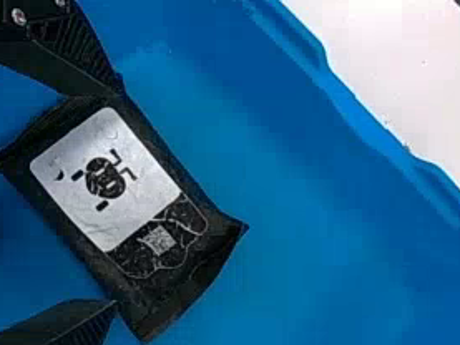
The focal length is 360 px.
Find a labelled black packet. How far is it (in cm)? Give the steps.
Location: (92, 166)
Edge pixels: (45, 114), (201, 293)
Size in pixels = √((201 − 45)² + (293 − 114)²) = 237 px
True size ≈ 13.5 cm
Distance = focal length × true size / size in pixels = 360 × 13.5 / 237 = 20.5 cm
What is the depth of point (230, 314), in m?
0.232
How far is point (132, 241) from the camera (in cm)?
20.4
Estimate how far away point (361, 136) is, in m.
0.200
